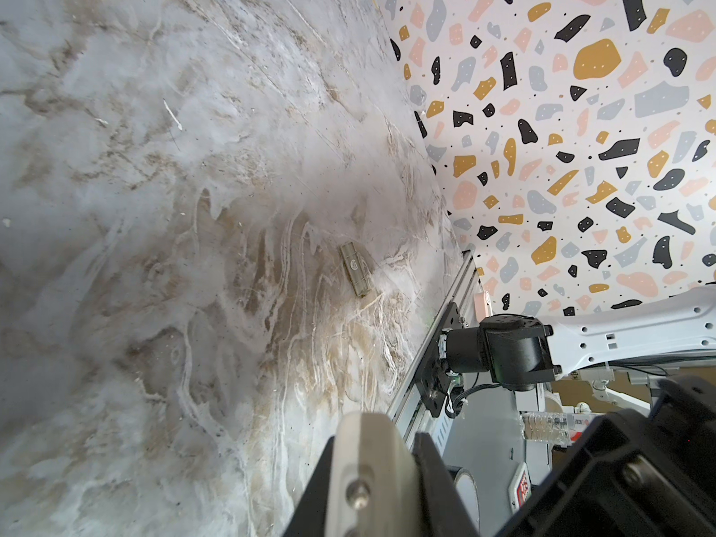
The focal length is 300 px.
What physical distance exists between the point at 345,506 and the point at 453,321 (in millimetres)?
478

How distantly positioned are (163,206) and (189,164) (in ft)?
0.122

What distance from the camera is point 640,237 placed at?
0.554 m

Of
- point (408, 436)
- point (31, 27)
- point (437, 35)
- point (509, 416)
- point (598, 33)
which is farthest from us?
point (509, 416)

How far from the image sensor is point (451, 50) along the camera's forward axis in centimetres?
59.1

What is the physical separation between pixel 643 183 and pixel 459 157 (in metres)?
0.335

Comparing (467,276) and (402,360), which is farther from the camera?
(467,276)

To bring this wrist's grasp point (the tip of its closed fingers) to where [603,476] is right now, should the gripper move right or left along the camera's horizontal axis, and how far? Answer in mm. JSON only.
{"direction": "right", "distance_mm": 78}

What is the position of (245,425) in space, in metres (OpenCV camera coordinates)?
(-0.076, 0.101, 0.207)

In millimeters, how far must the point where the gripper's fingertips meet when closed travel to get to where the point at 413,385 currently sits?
312

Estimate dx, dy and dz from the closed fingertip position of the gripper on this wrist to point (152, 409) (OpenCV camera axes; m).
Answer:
(-0.118, 0.018, 0.079)

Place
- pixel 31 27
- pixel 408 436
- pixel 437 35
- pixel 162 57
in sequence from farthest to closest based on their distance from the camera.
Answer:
pixel 437 35 → pixel 408 436 → pixel 162 57 → pixel 31 27

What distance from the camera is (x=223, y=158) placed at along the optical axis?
24.1 centimetres

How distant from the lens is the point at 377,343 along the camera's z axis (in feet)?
1.125

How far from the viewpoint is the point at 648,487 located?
0.087 metres

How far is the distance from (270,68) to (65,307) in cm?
25.2

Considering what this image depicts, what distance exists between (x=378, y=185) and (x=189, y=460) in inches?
13.67

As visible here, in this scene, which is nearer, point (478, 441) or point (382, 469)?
point (382, 469)

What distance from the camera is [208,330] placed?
0.667 ft

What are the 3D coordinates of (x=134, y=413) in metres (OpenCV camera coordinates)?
(-0.118, 0.072, 0.164)

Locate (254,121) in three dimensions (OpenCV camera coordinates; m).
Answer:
(-0.089, -0.119, 0.273)

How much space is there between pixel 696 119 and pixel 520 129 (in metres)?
0.262

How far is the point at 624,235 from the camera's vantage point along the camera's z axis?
56.5cm

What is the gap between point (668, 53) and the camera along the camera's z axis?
46.4cm

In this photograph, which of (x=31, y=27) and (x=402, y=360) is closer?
(x=31, y=27)

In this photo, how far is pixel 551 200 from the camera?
60.2 centimetres

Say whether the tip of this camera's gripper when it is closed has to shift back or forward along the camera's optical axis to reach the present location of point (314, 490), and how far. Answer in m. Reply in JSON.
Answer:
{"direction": "back", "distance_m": 0.021}
